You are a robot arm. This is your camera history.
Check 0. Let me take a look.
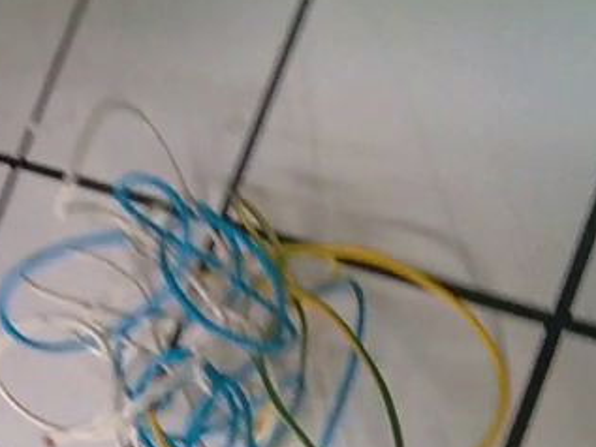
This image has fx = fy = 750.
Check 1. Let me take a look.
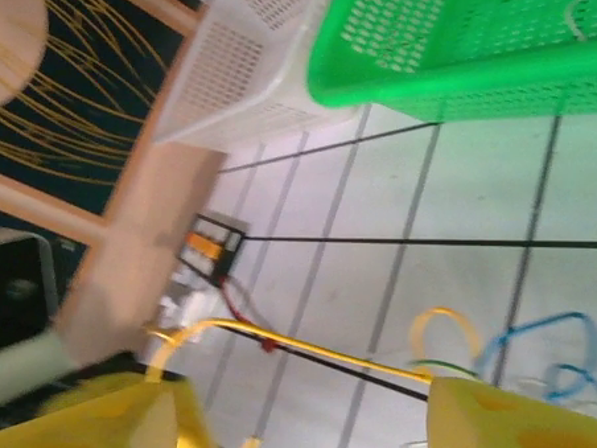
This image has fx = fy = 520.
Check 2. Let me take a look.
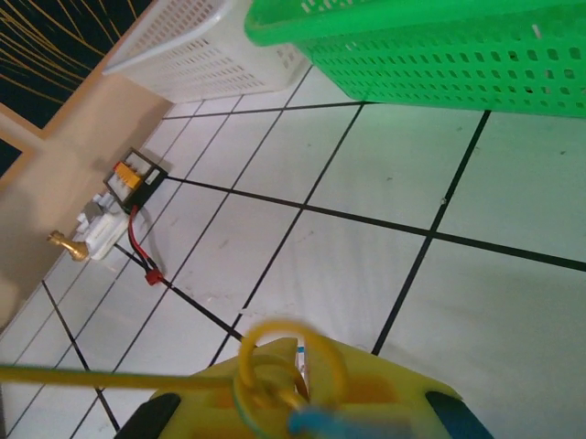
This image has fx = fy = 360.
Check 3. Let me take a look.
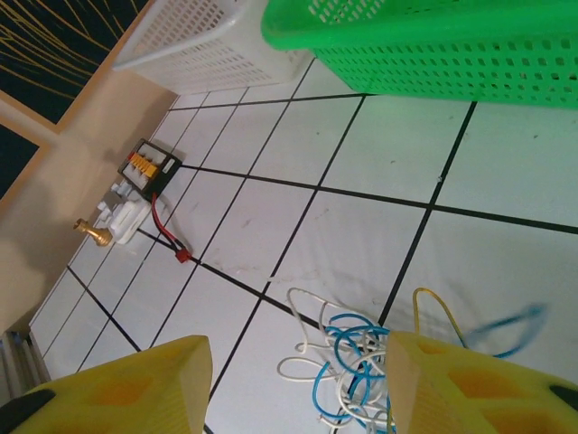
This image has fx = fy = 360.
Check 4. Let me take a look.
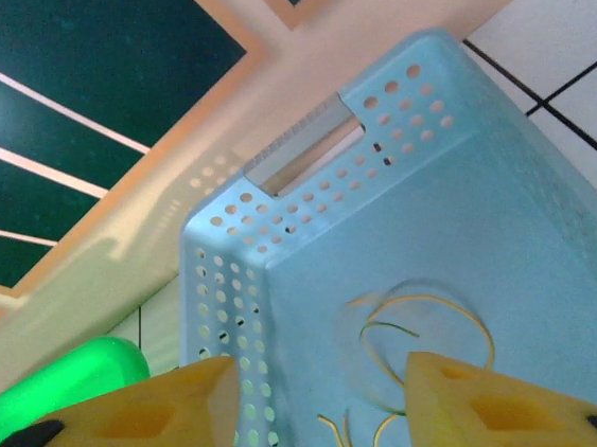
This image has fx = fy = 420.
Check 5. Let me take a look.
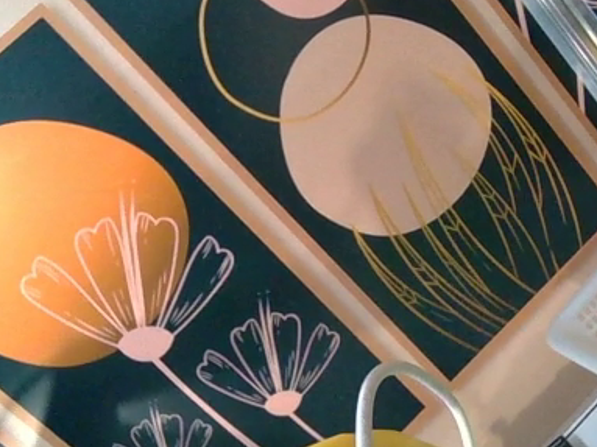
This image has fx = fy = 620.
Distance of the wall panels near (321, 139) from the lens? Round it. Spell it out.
seventy centimetres
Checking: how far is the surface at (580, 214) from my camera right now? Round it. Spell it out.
seventy-five centimetres
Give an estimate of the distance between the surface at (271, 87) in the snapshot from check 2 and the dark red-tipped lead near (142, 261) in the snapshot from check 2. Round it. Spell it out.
twenty-two centimetres
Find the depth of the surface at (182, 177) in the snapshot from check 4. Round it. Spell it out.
thirty-five centimetres
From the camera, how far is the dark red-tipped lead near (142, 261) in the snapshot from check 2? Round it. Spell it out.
thirty-four centimetres
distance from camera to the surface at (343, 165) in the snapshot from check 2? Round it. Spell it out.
twenty-six centimetres
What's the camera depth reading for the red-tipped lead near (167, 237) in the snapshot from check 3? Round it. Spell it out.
thirty-nine centimetres
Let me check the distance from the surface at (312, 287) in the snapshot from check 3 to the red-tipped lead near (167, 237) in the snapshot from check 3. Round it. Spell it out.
twenty centimetres
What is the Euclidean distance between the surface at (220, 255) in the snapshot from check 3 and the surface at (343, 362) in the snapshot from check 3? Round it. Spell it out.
sixteen centimetres
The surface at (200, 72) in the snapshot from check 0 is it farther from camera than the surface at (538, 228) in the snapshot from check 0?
yes
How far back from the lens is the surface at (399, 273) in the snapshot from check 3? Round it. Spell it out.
twenty-two centimetres
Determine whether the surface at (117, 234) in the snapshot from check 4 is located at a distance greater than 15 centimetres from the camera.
yes
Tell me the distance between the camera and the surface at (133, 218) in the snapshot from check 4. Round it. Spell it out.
thirty-six centimetres
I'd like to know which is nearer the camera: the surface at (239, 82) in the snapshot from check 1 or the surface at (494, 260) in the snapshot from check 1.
the surface at (494, 260) in the snapshot from check 1
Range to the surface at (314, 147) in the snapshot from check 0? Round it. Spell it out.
twenty-two centimetres
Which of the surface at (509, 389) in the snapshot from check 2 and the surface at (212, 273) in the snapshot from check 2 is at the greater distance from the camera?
the surface at (212, 273) in the snapshot from check 2
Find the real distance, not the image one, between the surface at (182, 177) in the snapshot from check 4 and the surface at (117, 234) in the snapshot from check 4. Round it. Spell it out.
eight centimetres
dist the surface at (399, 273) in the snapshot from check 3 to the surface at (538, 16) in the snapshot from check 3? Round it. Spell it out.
fourteen centimetres
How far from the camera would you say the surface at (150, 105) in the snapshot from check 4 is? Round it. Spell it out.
thirty centimetres
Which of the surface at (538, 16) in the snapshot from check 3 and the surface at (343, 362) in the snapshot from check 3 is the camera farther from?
the surface at (343, 362) in the snapshot from check 3
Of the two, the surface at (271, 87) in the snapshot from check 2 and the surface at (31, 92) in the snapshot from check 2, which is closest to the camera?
the surface at (271, 87) in the snapshot from check 2
